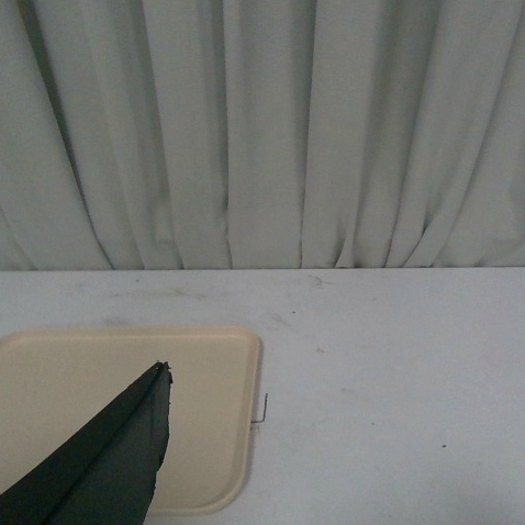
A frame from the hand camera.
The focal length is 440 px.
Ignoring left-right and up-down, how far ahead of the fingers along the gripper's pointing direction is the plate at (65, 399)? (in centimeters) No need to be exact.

23

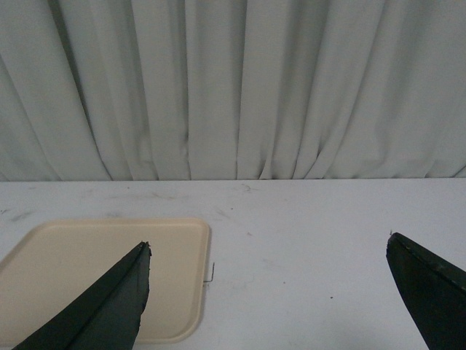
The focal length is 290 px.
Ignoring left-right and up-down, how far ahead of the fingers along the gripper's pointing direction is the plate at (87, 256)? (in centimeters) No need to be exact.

25

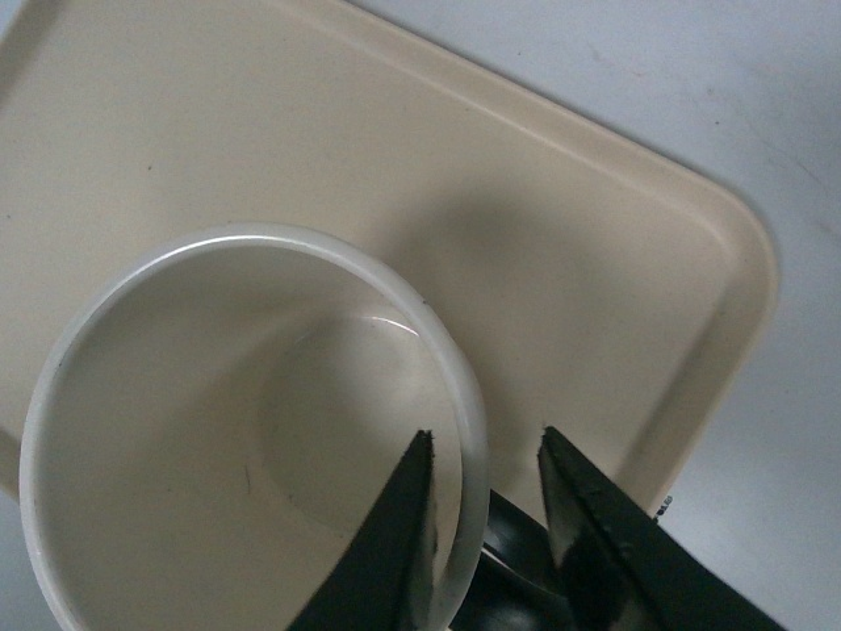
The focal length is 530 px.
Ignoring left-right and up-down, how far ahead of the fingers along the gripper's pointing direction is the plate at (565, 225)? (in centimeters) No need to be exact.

10

